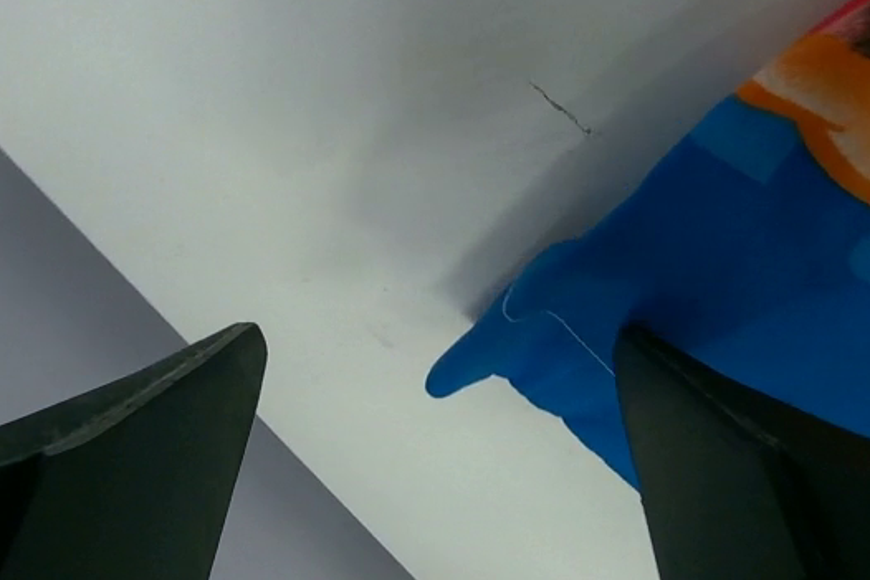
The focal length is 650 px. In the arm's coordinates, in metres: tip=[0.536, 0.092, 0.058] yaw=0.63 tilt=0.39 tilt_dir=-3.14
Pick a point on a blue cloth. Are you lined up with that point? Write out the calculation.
Blue cloth: at (740, 255)
Where the gripper would land: (484, 253)
Gap right in the image ≈ 0.059 m
Gap up in the image ≈ 0.027 m
Image right, in the arm's axes = (cos(yaw), sin(yaw)) = (cos(0.63), sin(0.63)) = (0.808, 0.589)
Image up, in the arm's axes = (-sin(yaw), cos(yaw)) = (-0.589, 0.808)
Move = gap right × image right + gap up × image up = 0.059 × (0.808, 0.589) + 0.027 × (-0.589, 0.808) = (0.032, 0.057) m
Target = tip + move = (0.536, 0.092) + (0.032, 0.057) = (0.568, 0.149) m
Length of the move = √(0.032² + 0.057²) = 0.065 m
Lined up (within 0.02 m)? 0.065 ≥ 0.02, so no
